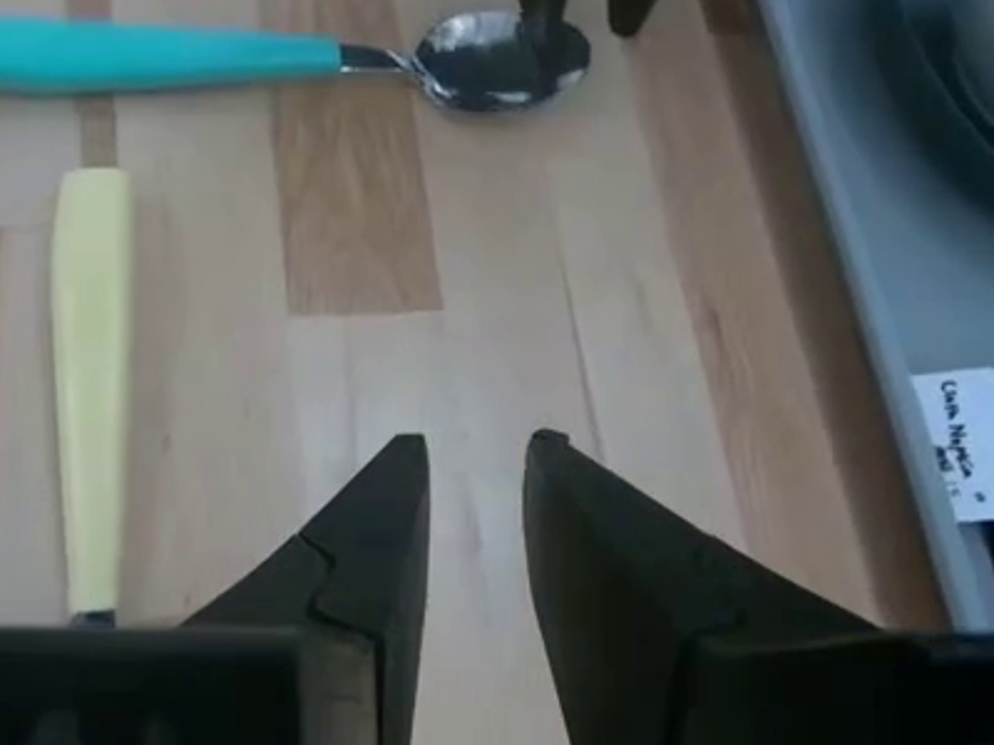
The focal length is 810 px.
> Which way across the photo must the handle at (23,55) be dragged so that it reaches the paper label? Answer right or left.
Right
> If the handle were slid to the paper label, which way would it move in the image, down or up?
Down
